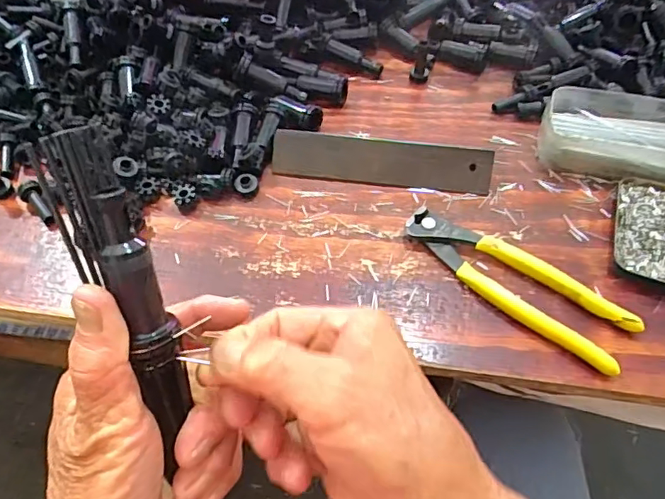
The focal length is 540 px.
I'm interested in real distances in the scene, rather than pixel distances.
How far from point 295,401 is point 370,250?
216 mm

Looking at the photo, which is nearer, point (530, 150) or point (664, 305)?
point (664, 305)

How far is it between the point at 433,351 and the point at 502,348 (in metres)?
0.045

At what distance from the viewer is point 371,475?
0.614 feet

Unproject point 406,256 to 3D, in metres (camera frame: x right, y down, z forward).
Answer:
(0.054, 0.005, 0.398)

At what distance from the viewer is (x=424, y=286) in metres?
0.384

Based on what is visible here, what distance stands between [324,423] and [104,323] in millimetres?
89

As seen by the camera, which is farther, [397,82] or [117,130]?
[397,82]

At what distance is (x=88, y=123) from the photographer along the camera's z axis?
0.444 m

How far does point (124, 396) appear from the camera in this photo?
0.687 ft

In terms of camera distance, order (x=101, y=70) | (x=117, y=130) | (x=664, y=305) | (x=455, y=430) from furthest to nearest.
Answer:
(x=101, y=70), (x=117, y=130), (x=664, y=305), (x=455, y=430)

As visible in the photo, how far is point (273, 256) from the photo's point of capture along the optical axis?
399mm

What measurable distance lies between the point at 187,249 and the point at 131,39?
21.9 cm

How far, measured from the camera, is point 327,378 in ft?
0.642

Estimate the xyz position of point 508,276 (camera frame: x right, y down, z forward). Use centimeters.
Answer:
(12.5, 2.0, 38.9)

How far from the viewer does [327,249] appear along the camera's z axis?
0.403m

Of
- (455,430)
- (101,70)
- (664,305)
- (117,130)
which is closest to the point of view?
(455,430)

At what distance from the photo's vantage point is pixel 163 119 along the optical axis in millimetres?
441

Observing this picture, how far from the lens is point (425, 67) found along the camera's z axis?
509 mm

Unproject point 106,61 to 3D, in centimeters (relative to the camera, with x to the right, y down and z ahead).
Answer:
(-20.5, -17.0, 48.7)

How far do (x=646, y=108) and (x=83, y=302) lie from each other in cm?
45.1

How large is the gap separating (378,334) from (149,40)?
1.290 ft
